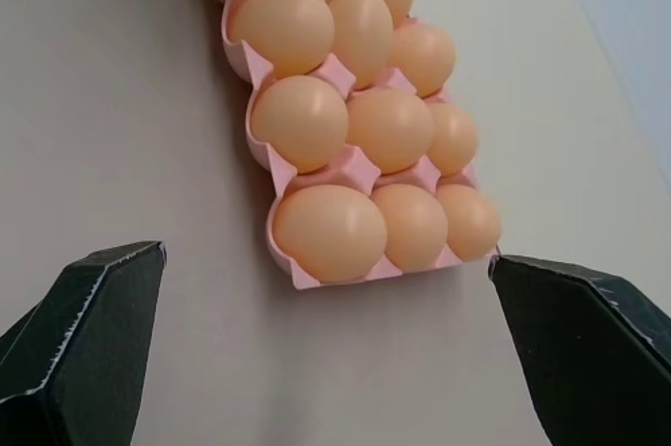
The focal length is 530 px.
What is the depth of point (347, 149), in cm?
23.6
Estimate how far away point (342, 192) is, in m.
0.214
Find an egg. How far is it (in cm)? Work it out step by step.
Pixel: (327, 226)
Opposite edges: (290, 195), (373, 266)
Apparent size = √((373 − 290)² + (266 − 195)²) = 109 px
Actual size ≈ 4.3 cm
Depth = focal length × actual size / apparent size = 530 × 4.3 / 109 = 20.9 cm
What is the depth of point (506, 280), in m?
0.096
